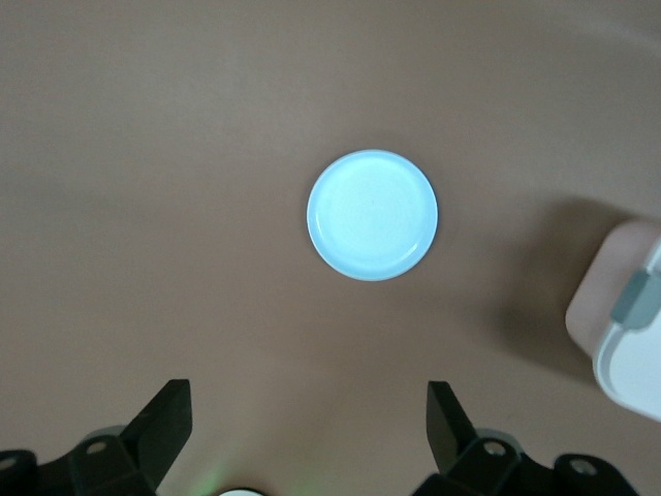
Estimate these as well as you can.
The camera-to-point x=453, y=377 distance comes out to 63.6 cm.
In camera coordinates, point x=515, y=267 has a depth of 59.1 cm.
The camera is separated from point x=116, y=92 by 58.8 cm.
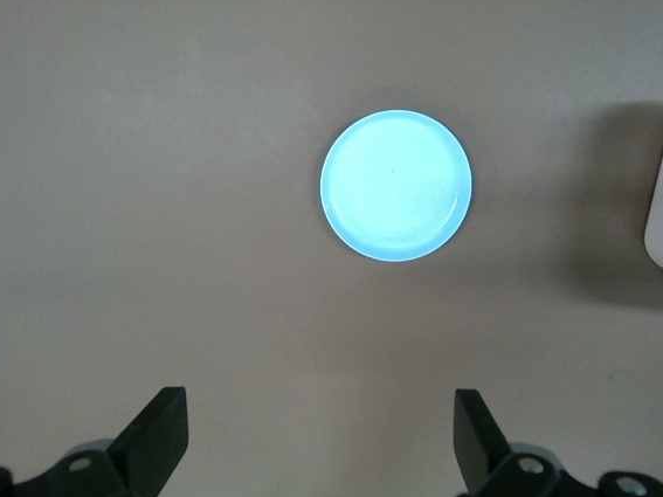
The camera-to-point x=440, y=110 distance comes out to 55.2 cm.
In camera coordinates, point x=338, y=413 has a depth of 64.7 cm.
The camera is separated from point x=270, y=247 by 60.5 cm.
